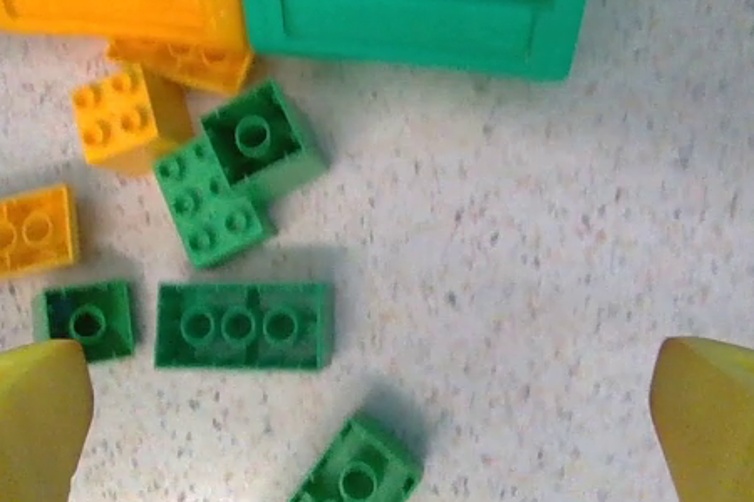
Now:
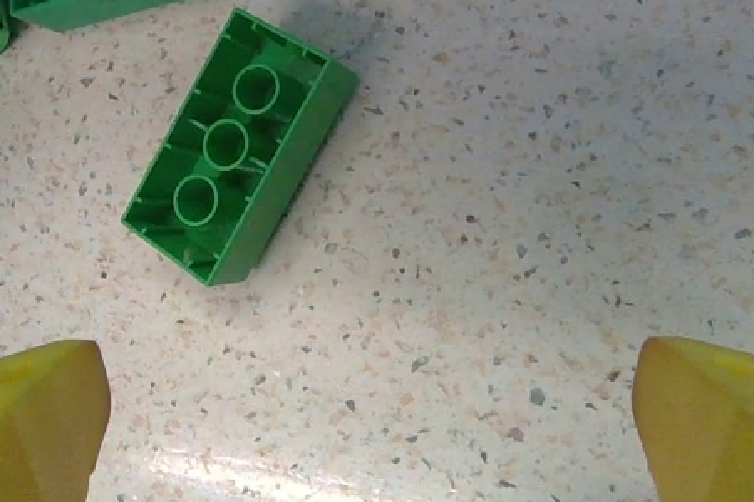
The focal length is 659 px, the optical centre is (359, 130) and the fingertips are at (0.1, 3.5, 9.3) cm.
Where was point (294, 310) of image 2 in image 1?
out of view
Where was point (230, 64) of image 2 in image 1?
[339, 456]
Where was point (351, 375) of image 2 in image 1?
out of view
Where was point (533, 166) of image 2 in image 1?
out of view
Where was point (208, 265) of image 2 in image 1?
out of view
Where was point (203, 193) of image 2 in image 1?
out of view
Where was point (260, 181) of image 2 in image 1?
out of view
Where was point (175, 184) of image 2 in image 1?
out of view
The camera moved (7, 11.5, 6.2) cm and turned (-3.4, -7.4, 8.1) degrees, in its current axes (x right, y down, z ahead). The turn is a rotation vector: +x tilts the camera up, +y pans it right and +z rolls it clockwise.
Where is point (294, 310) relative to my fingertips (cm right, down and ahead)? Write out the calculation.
In image 1: out of view, so can't triangulate
Depth by eye ≈ 17.5 cm
Right of the camera = (x - centre x) × depth / focal length = (294 - 359) × 17.5 / 659 = -1.7 cm
Down from the camera = (y - centre y) × depth / focal length = (310 - 130) × 17.5 / 659 = 4.8 cm
Offset = (right, down, depth) - fingertips = (-1.7, 4.8, 17.5) - (0.1, 3.5, 9.3) = (-1.8, 1.3, 8.2) cm
Between the fingers? no
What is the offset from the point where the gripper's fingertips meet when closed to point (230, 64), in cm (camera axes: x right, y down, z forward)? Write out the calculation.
In image 1: (339, 456)
Lens distortion: small
Without the rotation = (339, 456) rotated by (3.4, 7.4, -8.1) degrees = (466, 405)
Parallax in y = 405 - 64 = 341 px
Pixels from centre = 405 - 130 = 275 px
Depth = (focal length × move down - pixels from centre × move ahead) / parallax = (659 × 11.5 - 275 × 6.2) / 341 = (7578.5 - 1705) / 341 = 5873.5 / 341 = 17.2 cm
Right of the camera = (x - centre x) × depth / focal length = (230 - 359) × 17.2 / 659 = -3.4 cm
Down from the camera = (y - centre y) × depth / focal length = (64 - 130) × 17.2 / 659 = -1.7 cm
Offset = (right, down, depth) - fingertips = (-3.4, -1.7, 17.2) - (0.1, 3.5, 9.3) = (-3.5, -5.2, 7.9) cm
Between the fingers? no
